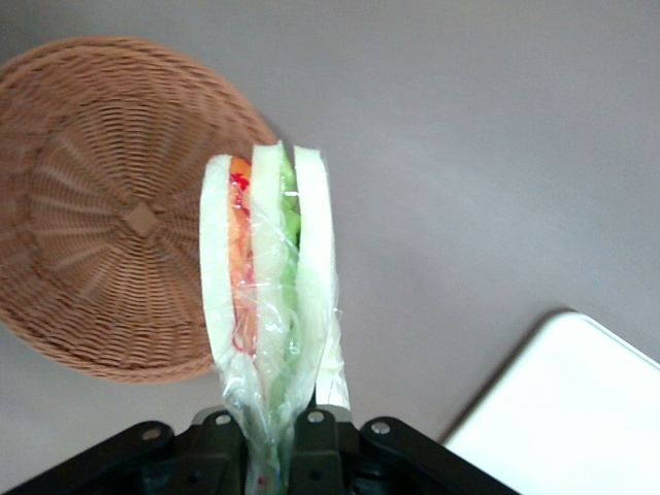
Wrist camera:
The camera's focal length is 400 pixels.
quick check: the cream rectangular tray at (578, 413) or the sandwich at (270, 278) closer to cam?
sandwich
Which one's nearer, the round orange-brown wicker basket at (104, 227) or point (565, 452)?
round orange-brown wicker basket at (104, 227)
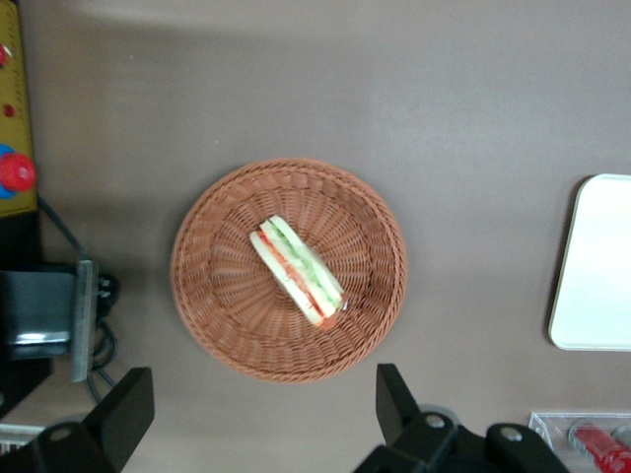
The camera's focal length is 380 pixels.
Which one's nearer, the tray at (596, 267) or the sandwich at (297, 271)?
sandwich
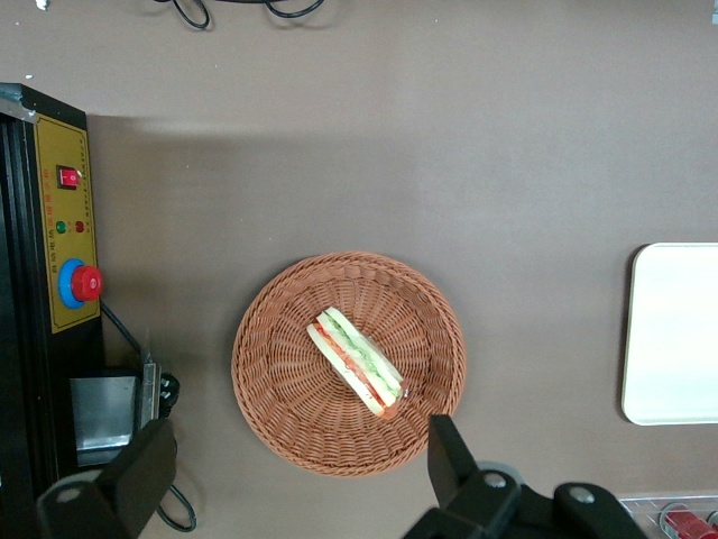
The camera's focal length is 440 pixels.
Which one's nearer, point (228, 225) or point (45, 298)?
point (45, 298)
